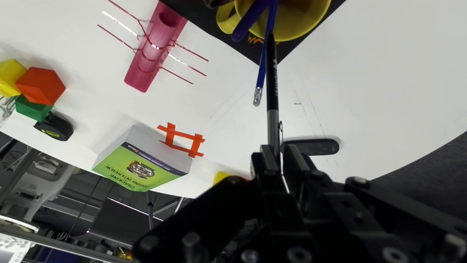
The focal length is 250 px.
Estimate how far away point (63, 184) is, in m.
1.867
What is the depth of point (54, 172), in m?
1.821
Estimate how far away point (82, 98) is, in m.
0.538
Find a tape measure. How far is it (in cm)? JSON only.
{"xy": [55, 125], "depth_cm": 59.8}
